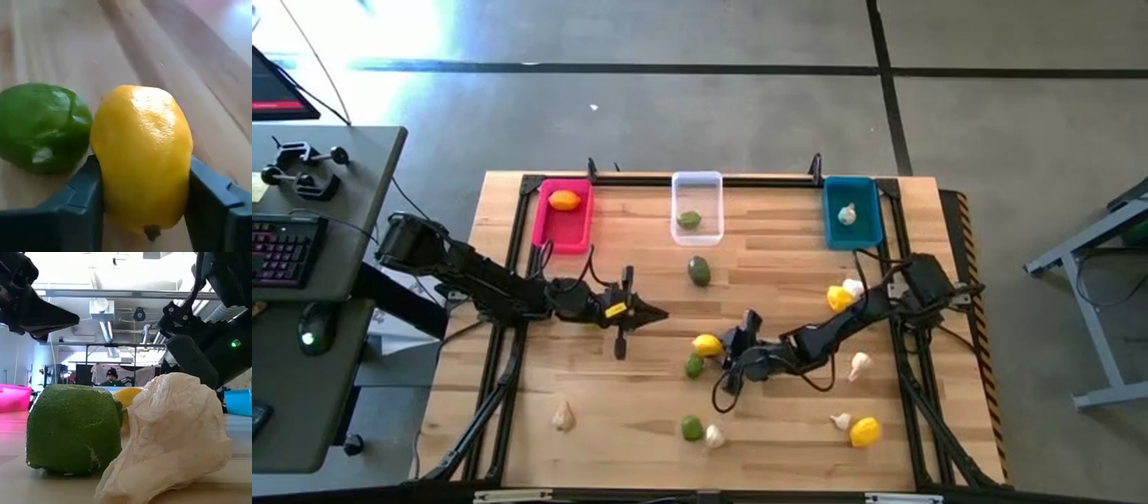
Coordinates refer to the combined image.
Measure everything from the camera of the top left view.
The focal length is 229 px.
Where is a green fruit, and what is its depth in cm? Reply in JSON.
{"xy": [39, 126], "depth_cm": 10.6}
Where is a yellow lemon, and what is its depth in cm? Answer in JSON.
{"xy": [140, 154], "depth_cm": 8.1}
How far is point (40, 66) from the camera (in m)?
0.18
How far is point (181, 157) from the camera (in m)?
0.09
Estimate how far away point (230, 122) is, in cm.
14.8
